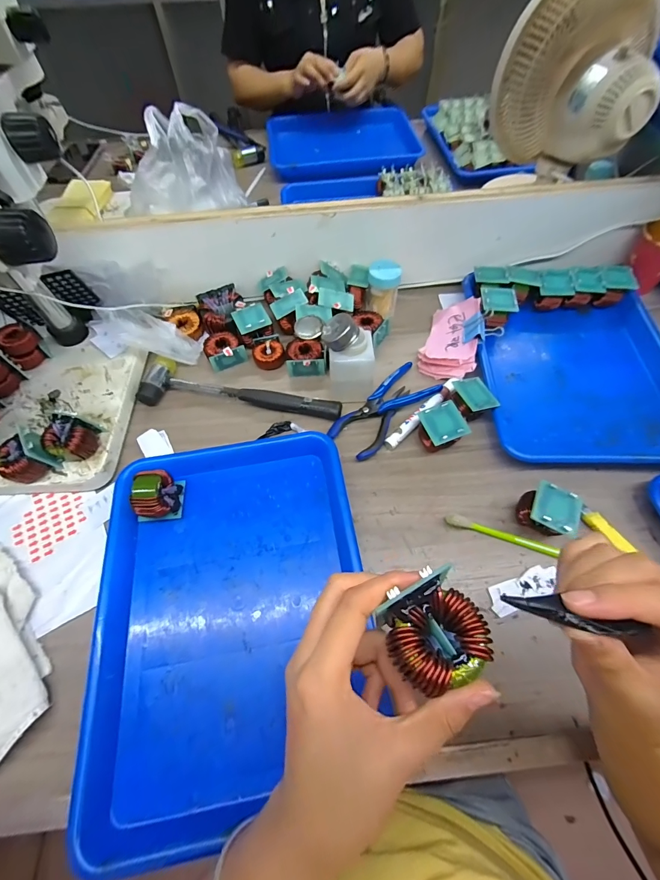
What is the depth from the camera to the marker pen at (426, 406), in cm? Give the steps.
Edges: (387, 447), (458, 378)
Actual size parallel to the image plane ≈ 12.5 cm
Size in pixels = √((458 - 387)² + (447 - 378)²) = 99 px
Focal length ≈ 360 px
Depth = focal length × actual size / size in pixels = 360 × 12.5 / 99 = 45.5 cm
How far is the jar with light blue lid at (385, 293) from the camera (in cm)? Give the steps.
Edges: (387, 259), (383, 319)
Actual size parallel to the image plane ≈ 8.7 cm
Size in pixels = √((387 - 383)² + (319 - 259)²) = 60 px
Depth = focal length × actual size / size in pixels = 360 × 8.7 / 60 = 52.2 cm
